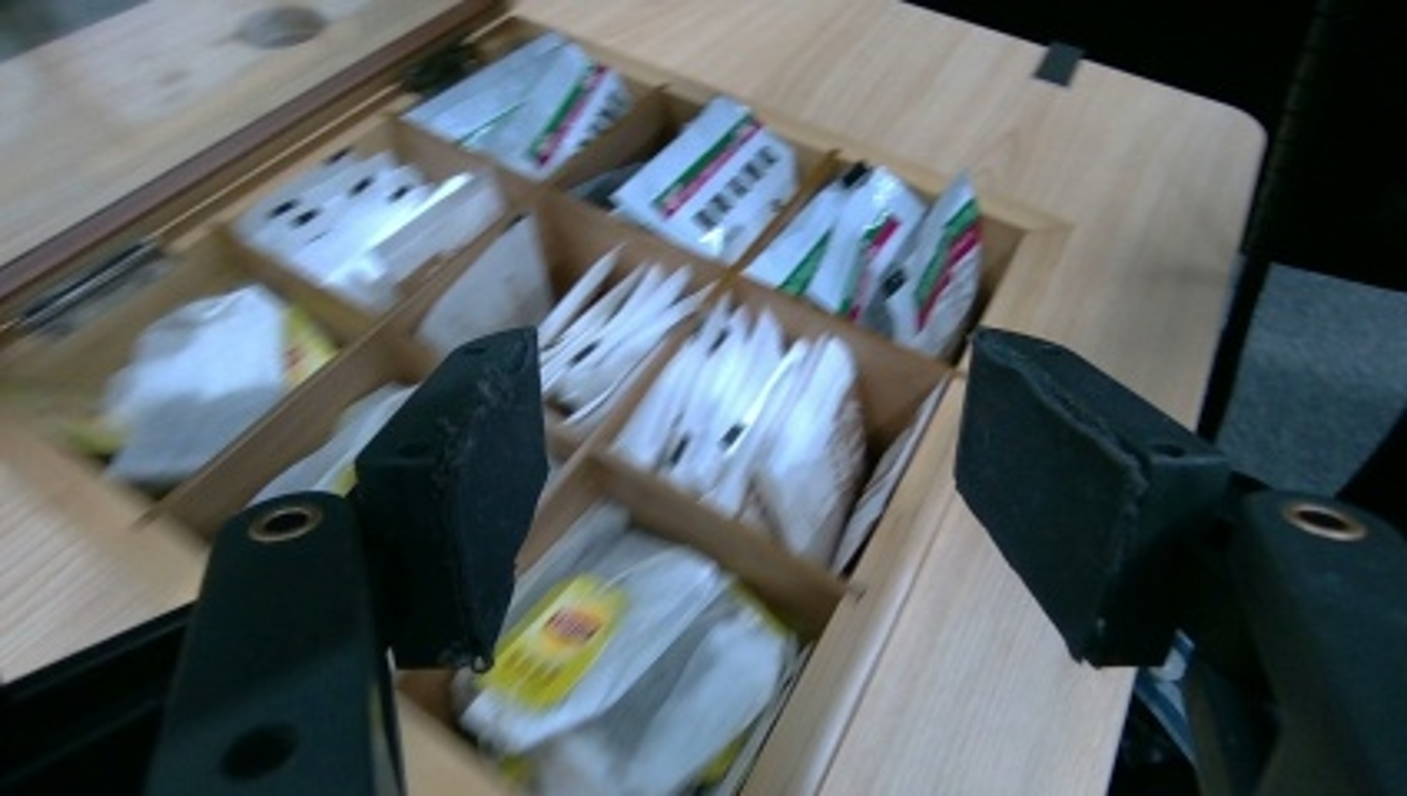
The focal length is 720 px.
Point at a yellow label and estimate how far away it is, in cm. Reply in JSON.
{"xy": [549, 651], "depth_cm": 15.4}
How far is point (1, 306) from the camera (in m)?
0.184
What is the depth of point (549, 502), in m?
0.168
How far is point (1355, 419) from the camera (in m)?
1.087
